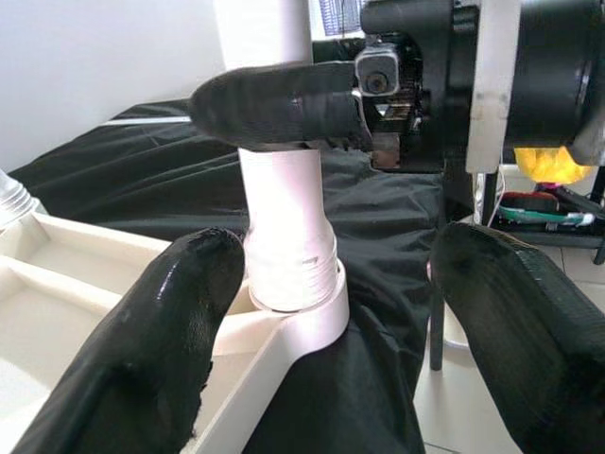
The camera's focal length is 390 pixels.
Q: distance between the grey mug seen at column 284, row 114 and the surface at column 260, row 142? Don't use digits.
grey mug not visible
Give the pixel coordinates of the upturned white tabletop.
column 57, row 284
